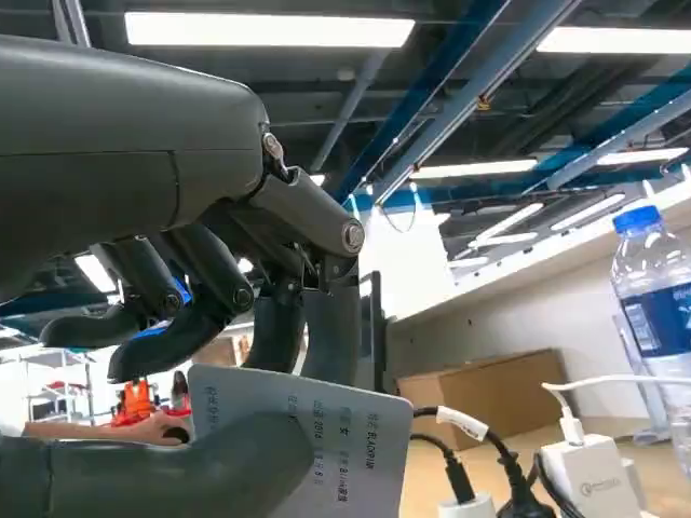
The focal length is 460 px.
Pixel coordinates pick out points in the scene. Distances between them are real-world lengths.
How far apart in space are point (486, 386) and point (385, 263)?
3.784 metres

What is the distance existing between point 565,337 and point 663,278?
0.486 meters

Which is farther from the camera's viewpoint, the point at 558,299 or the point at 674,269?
the point at 558,299

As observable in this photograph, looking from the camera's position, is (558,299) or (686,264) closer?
(686,264)

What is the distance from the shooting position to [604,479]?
29.9cm

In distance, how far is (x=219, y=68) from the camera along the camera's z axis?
3.088m

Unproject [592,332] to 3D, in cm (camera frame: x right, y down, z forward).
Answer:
(39.0, 11.8, 75.0)

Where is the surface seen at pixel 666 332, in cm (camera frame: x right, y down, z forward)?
(22.9, 5.3, 34.0)

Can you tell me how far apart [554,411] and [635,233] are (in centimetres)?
50.1

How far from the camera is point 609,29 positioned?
111.04 inches

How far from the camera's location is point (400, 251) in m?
4.619

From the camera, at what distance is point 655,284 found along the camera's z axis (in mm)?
351

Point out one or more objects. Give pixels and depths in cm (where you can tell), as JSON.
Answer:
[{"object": "bottle", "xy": [681, 357], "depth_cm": 33.4}, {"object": "matt white card", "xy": [333, 447]}]

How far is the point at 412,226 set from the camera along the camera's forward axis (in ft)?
15.619

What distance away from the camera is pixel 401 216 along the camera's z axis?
478.5cm

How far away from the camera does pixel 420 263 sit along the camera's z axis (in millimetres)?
4647

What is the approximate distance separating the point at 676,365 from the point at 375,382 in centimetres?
68.1
